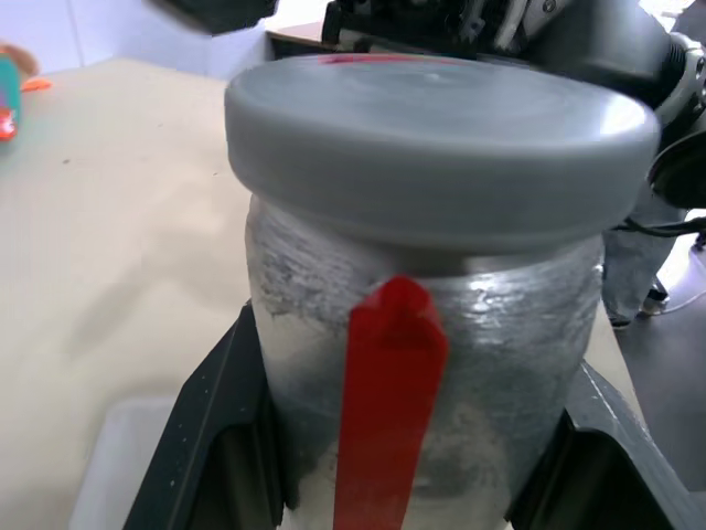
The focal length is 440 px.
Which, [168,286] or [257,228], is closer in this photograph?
[257,228]

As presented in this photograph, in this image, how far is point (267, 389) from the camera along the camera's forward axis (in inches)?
2.48

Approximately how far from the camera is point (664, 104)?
8.59 inches

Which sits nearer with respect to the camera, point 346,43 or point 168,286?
point 346,43

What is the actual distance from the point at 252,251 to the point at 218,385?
0.020 m

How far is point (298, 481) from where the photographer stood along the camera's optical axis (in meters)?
0.065

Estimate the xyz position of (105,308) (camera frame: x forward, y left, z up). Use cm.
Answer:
(25.8, 14.9, -2.6)

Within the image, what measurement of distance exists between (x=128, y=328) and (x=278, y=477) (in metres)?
0.216

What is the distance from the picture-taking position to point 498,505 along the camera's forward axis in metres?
0.063

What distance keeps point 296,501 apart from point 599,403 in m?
0.048

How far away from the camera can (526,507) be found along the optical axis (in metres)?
0.066

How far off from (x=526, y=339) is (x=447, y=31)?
0.108 metres

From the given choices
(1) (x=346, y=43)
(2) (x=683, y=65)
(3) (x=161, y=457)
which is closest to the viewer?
(3) (x=161, y=457)

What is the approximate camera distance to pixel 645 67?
0.189 meters

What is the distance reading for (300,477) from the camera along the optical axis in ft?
0.210

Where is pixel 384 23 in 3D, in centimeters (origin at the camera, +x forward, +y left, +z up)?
(13.1, -0.9, 7.4)

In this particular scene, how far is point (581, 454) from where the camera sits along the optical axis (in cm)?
6.0

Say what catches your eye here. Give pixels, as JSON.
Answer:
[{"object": "red strip", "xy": [393, 387]}]
